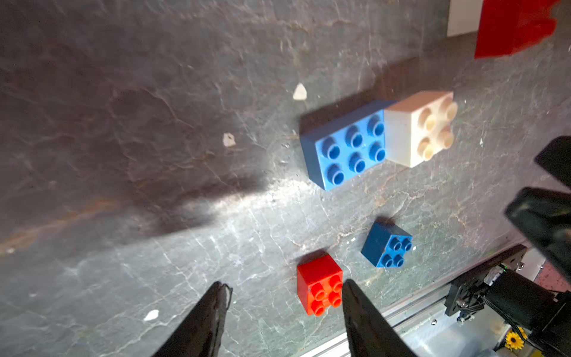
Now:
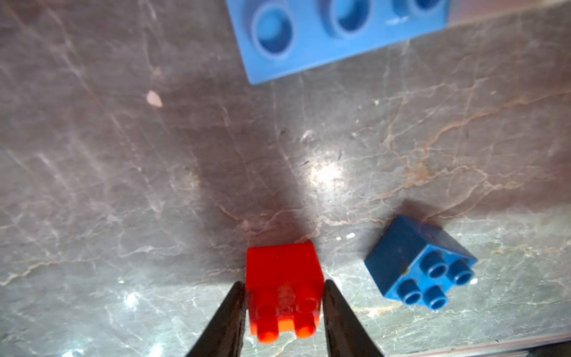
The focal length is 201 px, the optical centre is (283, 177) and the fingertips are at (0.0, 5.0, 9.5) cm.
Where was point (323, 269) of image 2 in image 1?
[341, 265]
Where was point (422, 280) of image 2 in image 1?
[391, 253]
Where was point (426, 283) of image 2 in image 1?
[393, 254]
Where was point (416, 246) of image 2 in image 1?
[385, 237]
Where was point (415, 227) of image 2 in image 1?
[382, 227]
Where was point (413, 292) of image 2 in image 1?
[389, 260]
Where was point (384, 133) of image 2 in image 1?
[364, 187]
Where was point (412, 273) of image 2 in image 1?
[387, 251]
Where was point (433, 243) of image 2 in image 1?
[392, 233]
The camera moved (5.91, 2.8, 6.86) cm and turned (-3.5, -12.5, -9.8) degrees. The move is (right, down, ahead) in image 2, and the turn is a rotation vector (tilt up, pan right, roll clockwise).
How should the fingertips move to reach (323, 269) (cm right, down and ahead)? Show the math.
Match in image 1: (341, 265)
Lens distortion: small
With the camera's turn undone = (341, 265) rotated by (3.5, 12.5, 9.8) degrees = (373, 270)
Parallax in x = 373 − 323 = 50 px
Pixels from centre = 373 − 283 = 90 px
Depth = (focal length × move right − pixels from centre × move ahead) ÷ parallax = (201 × 5.91 − 90 × 6.86) ÷ 50 = (1187.91 − 617.4) ÷ 50 = 570.51 ÷ 50 = 11.4 cm
Right of the camera ≈ 2.3 cm
Down from the camera ≈ 4.9 cm
Offset = (right, down, depth) − fingertips = (2.3, 4.9, 11.4) − (0.0, 5.0, 9.5) = (2.3, -0.1, 1.9) cm
Between the fingers? no
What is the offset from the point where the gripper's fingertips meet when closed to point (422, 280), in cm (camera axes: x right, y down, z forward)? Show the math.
Match in image 1: (391, 253)
Lens distortion: small, but non-square pixels can throw off triangulation
Depth ≈ 8.9 cm
Right of the camera ≈ 6.2 cm
Down from the camera ≈ 4.3 cm
Offset = (right, down, depth) − fingertips = (6.2, 4.3, 8.9) − (0.0, 5.0, 9.5) = (6.2, -0.7, -0.6) cm
Between the fingers? no
